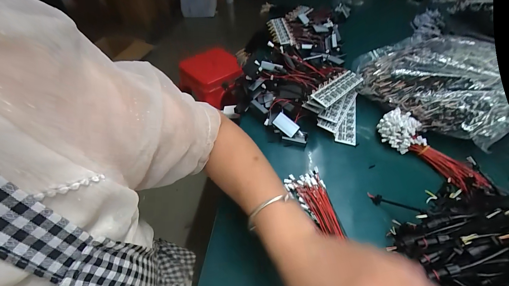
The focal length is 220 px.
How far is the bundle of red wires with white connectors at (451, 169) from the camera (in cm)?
41.5
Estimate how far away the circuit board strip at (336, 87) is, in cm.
48.3
